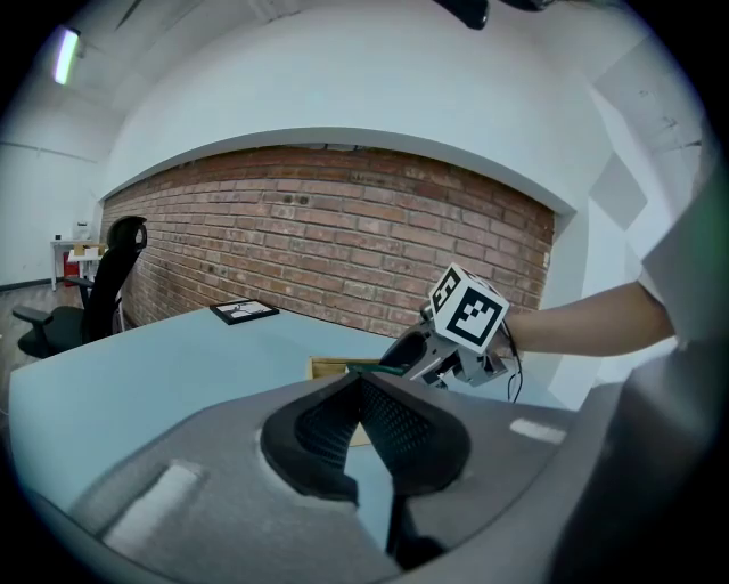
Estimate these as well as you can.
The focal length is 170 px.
Next, the distance between the surface at column 506, row 204 and the spot at column 327, row 367.
approximately 0.815 m

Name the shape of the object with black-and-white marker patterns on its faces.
a cube

am i right that the surface at column 453, row 243 is further from camera than the spot at column 327, row 367
yes

What is the direct line distance between the surface at column 451, row 180 and the surface at column 486, row 307?
approximately 0.598 m

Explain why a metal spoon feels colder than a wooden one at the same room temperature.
Metal conducts heat away from your hand faster than wood does.

What distance separates the surface at column 486, row 307 from the camera?
approximately 0.158 m

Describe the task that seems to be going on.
Two grippers, at least one of them held by a person, seem to be handling a dark green item by a wooden-looking box or frame on a table.

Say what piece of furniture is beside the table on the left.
a black office chair

